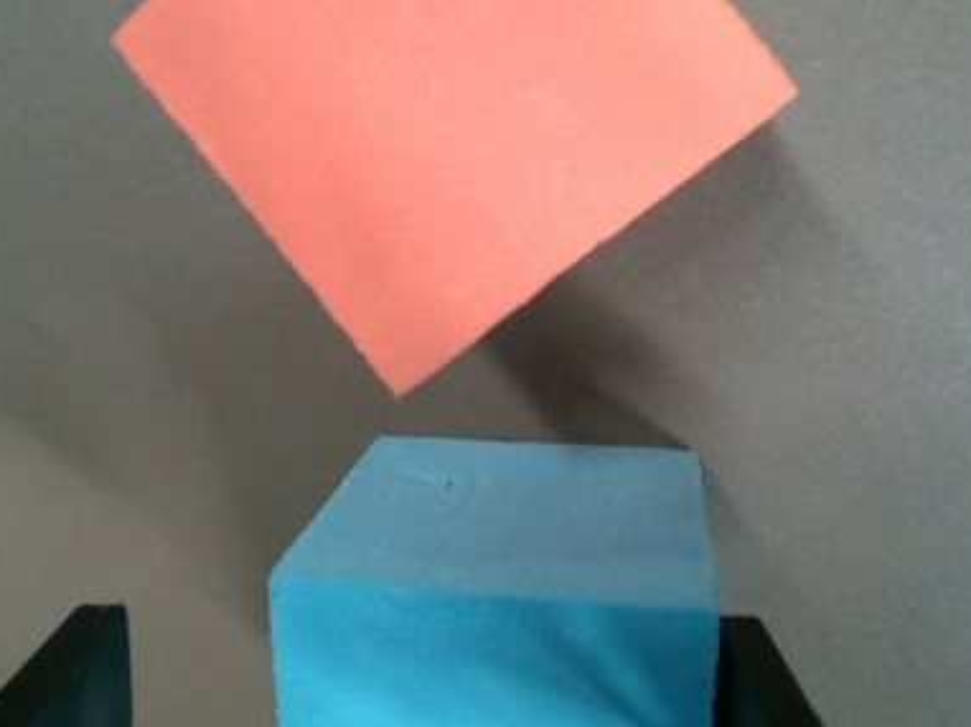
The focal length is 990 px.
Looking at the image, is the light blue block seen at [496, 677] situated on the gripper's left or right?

Right.

